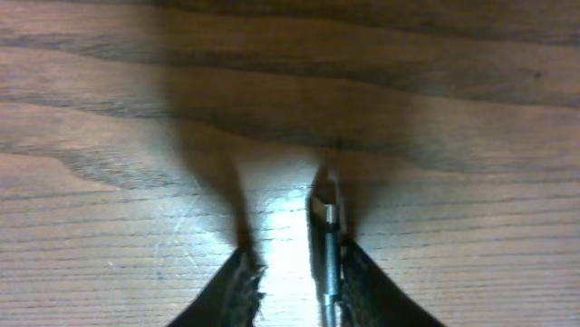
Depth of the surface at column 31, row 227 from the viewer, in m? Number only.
0.091

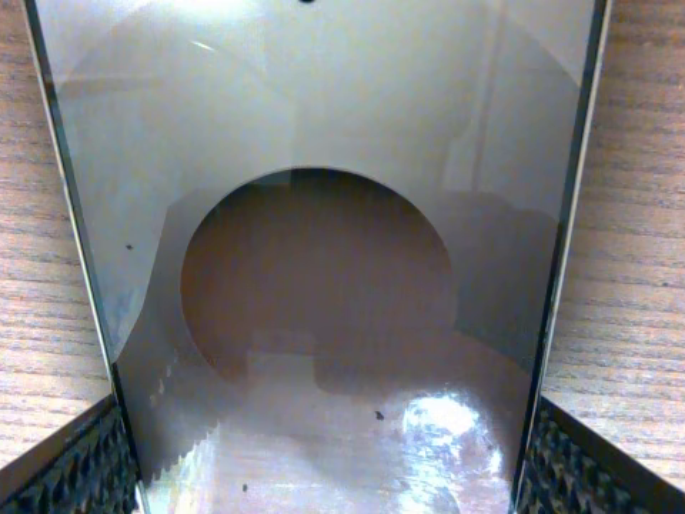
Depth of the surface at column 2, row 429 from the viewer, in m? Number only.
0.099

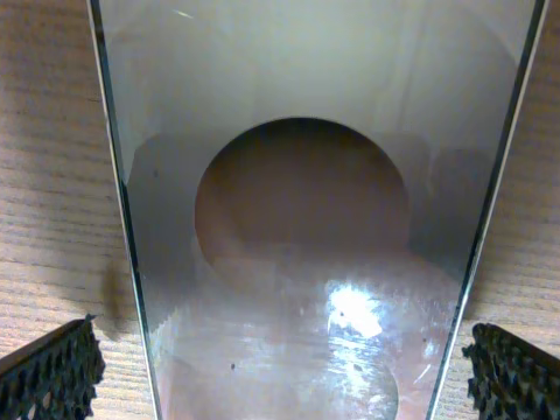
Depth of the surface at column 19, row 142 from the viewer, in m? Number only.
0.086

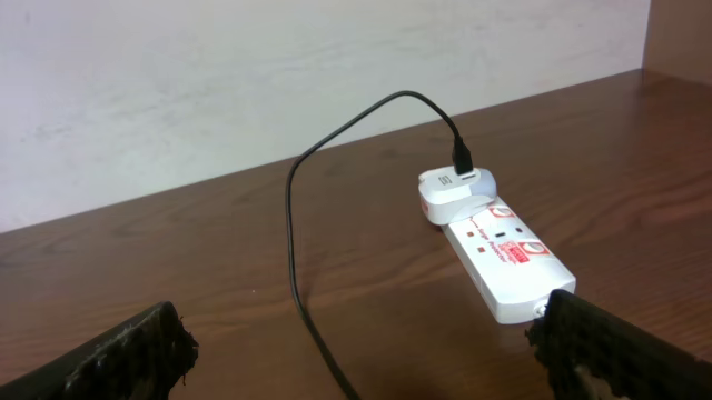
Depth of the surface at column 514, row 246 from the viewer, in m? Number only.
0.293

